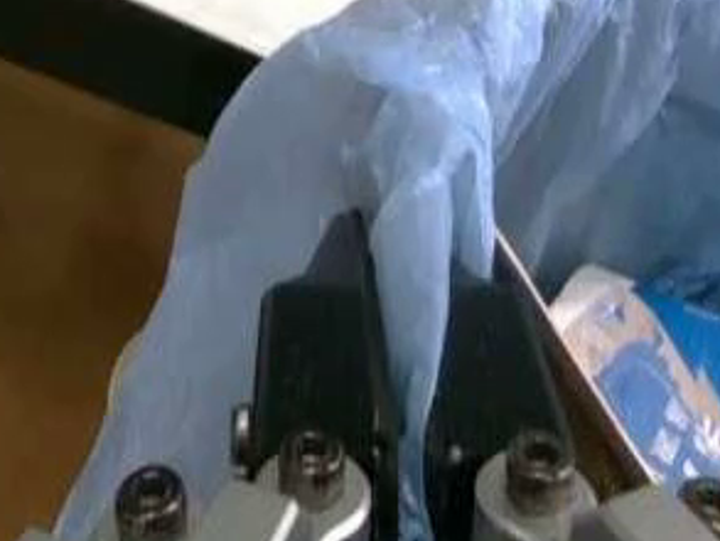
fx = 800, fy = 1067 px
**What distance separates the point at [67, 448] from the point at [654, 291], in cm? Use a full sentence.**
Measured point to point, the point at [67, 448] and the point at [654, 291] are 93.4 cm apart.

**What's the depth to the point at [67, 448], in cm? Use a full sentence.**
From the look of it, the point at [67, 448] is 100.8 cm from the camera.

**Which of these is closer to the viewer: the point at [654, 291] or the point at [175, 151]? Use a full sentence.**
In the comparison between the point at [654, 291] and the point at [175, 151], the closer to the camera is the point at [654, 291].

